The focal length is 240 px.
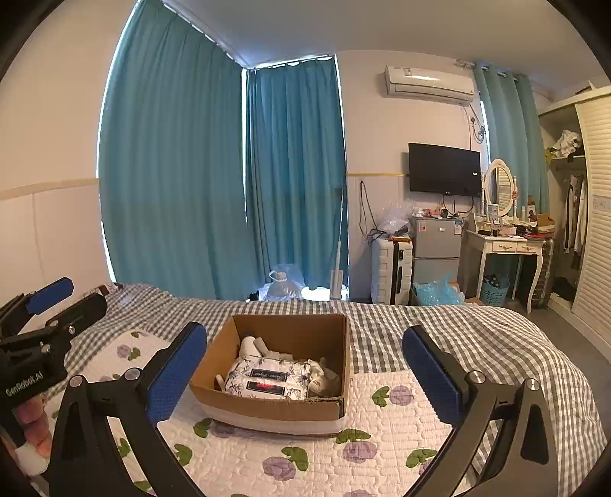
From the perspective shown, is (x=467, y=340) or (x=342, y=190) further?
(x=342, y=190)

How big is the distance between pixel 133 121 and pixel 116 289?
2.727ft

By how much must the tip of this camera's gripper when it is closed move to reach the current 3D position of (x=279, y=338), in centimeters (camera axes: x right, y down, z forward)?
(-5.0, 12.0, 29.9)

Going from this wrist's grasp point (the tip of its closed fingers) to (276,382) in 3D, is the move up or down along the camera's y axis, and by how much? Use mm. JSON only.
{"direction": "down", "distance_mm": 134}

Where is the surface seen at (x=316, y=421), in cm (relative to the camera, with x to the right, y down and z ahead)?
(1.4, 21.2, 24.8)

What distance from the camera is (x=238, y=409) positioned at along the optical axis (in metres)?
0.255

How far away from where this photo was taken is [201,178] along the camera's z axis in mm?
1441

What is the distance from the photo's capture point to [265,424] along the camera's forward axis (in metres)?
0.260

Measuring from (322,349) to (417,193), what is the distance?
184.6 cm

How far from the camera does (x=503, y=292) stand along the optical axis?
4.685 feet

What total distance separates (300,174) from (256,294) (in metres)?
1.178

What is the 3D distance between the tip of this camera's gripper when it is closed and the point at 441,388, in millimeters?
81

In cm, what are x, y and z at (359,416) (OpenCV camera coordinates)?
(8.6, 25.4, 30.2)

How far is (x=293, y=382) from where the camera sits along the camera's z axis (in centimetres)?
28.8

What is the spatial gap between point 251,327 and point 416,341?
38.3 cm

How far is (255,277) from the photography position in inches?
89.80

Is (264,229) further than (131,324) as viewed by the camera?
Yes

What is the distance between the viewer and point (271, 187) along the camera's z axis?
216.3 centimetres

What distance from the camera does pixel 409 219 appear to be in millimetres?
1687

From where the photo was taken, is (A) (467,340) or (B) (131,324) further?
(B) (131,324)

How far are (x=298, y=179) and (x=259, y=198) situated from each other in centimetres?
41.3

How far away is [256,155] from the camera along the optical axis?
81.74 inches

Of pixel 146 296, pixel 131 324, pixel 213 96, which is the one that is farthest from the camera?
pixel 213 96

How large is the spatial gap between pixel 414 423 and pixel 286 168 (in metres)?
2.164

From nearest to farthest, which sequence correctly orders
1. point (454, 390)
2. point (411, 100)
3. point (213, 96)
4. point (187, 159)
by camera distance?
point (454, 390), point (187, 159), point (213, 96), point (411, 100)

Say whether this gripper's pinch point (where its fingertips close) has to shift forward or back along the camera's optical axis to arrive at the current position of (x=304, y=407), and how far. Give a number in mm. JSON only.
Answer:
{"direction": "forward", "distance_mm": 109}

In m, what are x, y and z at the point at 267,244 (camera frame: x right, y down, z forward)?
(-0.369, -0.110, 2.282)
